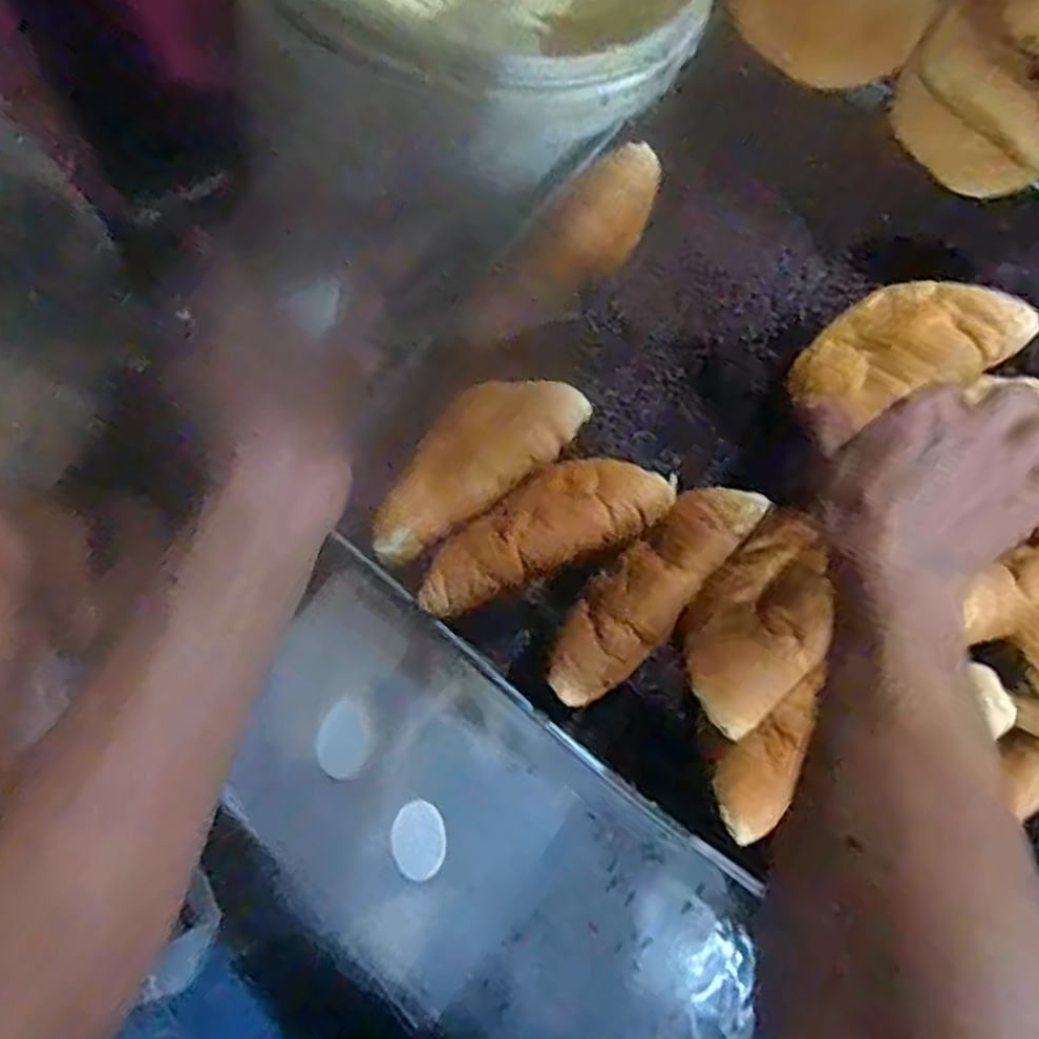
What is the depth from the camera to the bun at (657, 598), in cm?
43.6
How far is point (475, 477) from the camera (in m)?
0.460
